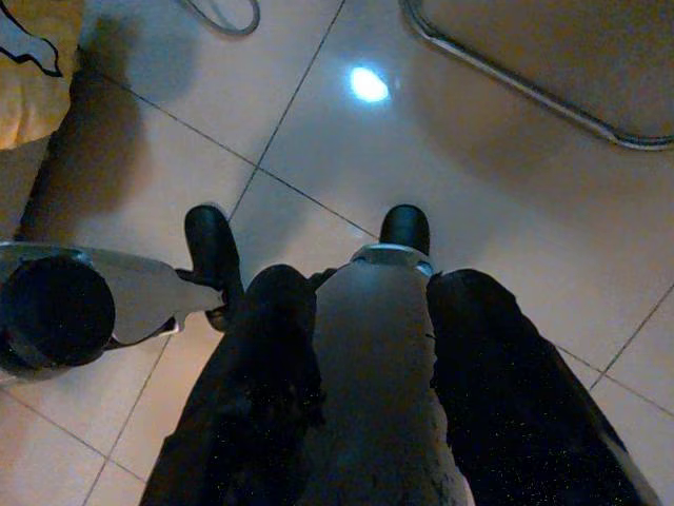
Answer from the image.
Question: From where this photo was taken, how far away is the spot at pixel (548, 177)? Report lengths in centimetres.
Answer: Looks like 54.1 centimetres.

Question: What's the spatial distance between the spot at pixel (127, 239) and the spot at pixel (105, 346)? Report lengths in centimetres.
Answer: My estimate is 38.3 centimetres.

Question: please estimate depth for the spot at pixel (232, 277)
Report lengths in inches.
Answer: I'd estimate 24.1 inches.

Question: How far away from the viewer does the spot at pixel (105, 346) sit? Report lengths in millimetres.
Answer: Its depth is about 324 millimetres.

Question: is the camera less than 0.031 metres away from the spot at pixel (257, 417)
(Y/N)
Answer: N

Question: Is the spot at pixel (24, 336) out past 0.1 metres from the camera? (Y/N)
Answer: Y

